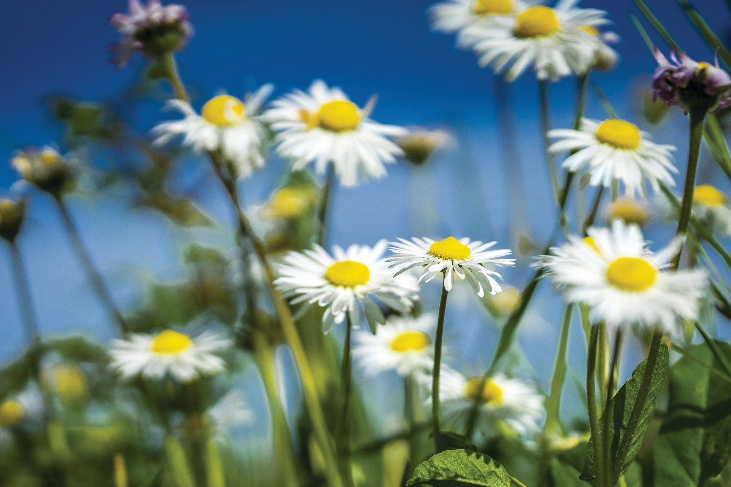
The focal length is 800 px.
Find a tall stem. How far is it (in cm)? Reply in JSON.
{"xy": [437, 368], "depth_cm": 14.5}
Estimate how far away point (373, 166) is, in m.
0.194
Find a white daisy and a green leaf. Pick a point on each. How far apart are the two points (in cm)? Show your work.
White daisy: pixel (624, 278), depth ~ 12.2 cm
Green leaf: pixel (623, 415), depth ~ 14.0 cm
Difference in the image plane ~ 2.6 cm
Depth difference = 14.0 - 12.2 = 1.8 cm
Straight-line distance = sqrt(difference in the image plane**2 + depth difference**2) = sqrt(2.6**2 + 1.8**2) = 3.2 cm
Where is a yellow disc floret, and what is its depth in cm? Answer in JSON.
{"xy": [631, 274], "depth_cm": 12.2}
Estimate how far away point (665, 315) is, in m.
0.114
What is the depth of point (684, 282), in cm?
11.7
